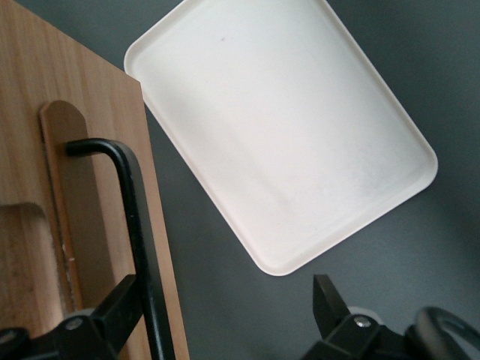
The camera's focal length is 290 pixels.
The handle at (139, 224) is at a depth of 14 cm.
I need to move sideways to line up with the handle at (139, 224), and the move is 4 cm to the left.
Pointing the TCP at the handle at (139, 224) means moving it in the image up.
